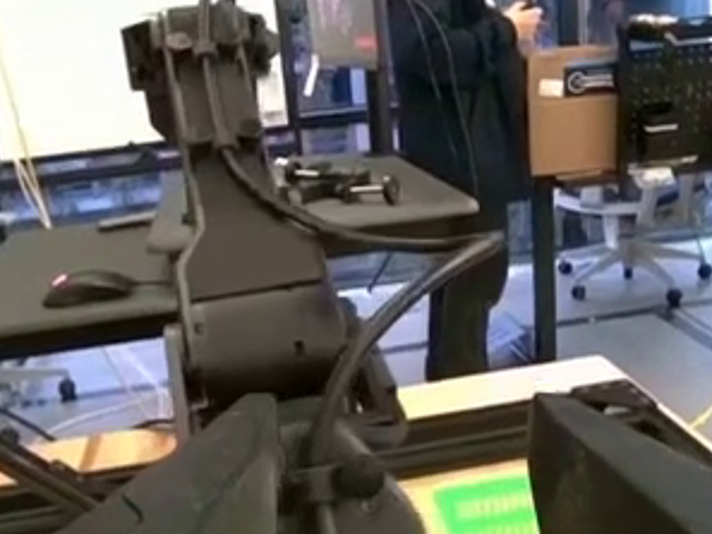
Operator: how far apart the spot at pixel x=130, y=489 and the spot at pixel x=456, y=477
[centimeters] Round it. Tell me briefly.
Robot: It's about 64 cm.
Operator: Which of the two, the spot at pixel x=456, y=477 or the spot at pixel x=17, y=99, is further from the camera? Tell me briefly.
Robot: The spot at pixel x=17, y=99 is deeper.
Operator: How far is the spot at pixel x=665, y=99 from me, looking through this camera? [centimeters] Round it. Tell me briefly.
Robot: Estimated at 221 cm.
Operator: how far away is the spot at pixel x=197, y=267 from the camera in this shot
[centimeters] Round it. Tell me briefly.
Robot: Roughly 32 cm.
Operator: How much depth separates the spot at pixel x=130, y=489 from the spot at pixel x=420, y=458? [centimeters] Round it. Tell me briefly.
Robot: Estimated 63 cm.
